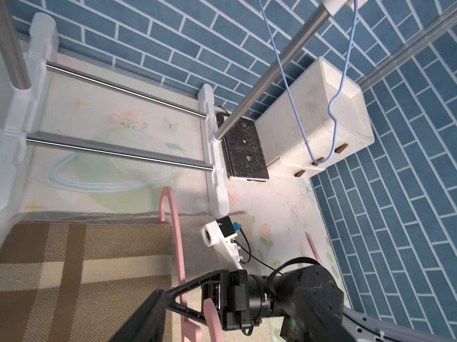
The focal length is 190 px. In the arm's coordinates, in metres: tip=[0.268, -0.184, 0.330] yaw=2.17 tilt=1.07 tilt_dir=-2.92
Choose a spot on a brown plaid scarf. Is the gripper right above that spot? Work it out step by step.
Brown plaid scarf: pixel (66, 266)
Going straight down, the gripper lands at: (128, 291)
Gap right in the image ≈ -0.091 m
Gap up in the image ≈ 0.030 m
Image right, in the arm's axes = (cos(yaw), sin(yaw)) = (cos(2.17), sin(2.17)) = (-0.564, 0.826)
Image up, in the arm's axes = (-sin(yaw), cos(yaw)) = (-0.826, -0.564)
Move = gap right * image right + gap up * image up = -0.091 * (-0.564, 0.826) + 0.030 * (-0.826, -0.564) = (0.027, -0.092) m
Target = tip + move = (0.268, -0.184) + (0.027, -0.092) = (0.295, -0.276) m
Length of the move = sqrt(0.027^2 + (-0.092)^2) = 0.096 m
Lined up (within 0.02 m)? 0.096 >= 0.02, so no
